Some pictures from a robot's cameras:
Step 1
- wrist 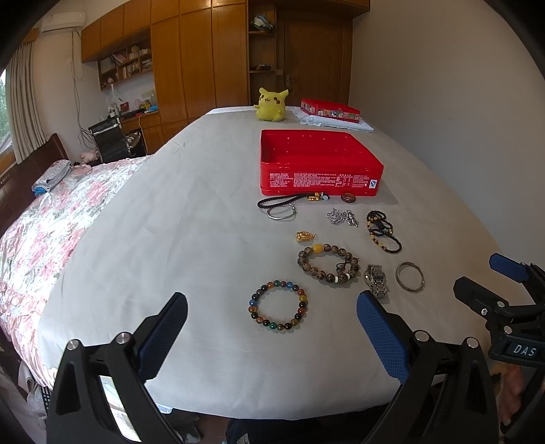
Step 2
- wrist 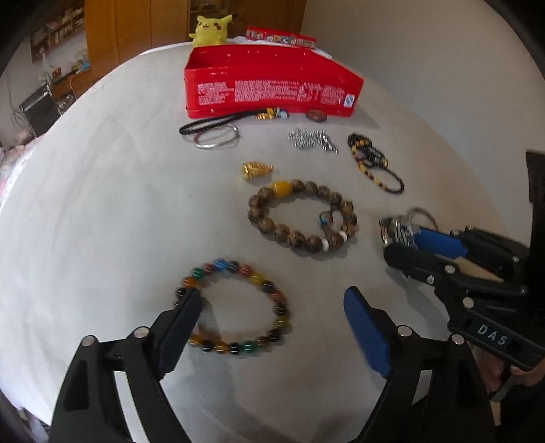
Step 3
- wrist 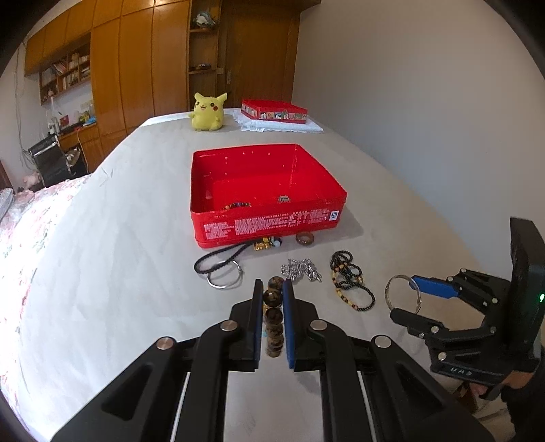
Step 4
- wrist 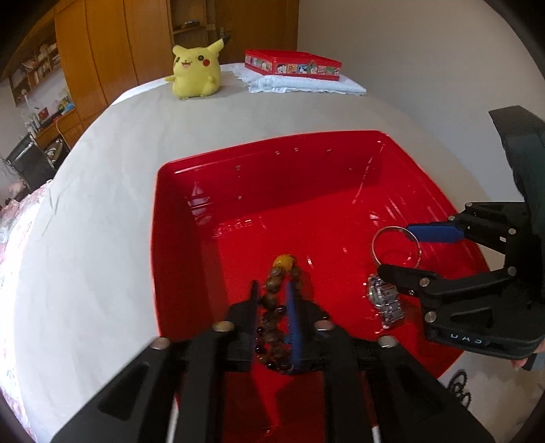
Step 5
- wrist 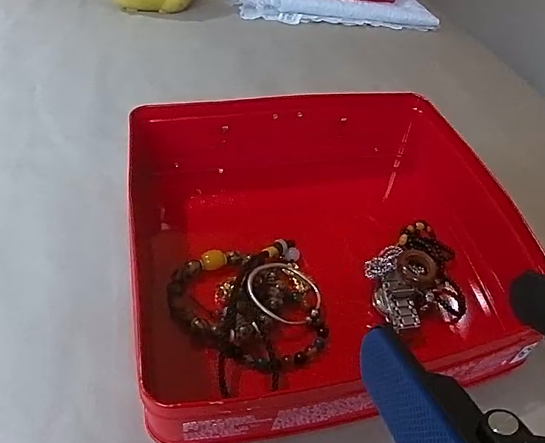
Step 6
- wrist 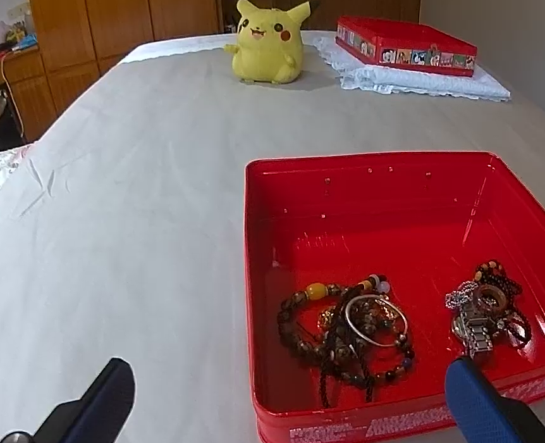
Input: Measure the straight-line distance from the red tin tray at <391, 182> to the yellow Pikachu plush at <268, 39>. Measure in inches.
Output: Close to 15.1 inches.
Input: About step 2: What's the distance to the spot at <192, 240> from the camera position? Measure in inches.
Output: It's about 5.3 inches away.
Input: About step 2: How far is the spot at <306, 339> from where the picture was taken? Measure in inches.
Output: It's about 4.3 inches away.
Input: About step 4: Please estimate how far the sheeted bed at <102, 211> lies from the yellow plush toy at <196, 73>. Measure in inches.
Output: Around 14.5 inches, point to point.
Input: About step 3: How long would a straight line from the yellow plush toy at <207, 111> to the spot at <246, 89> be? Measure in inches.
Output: Roughly 83.9 inches in a straight line.
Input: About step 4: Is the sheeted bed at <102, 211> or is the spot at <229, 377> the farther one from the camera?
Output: The sheeted bed at <102, 211>, by depth.
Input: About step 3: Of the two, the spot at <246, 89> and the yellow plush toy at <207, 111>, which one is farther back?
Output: I'd go with the spot at <246, 89>.
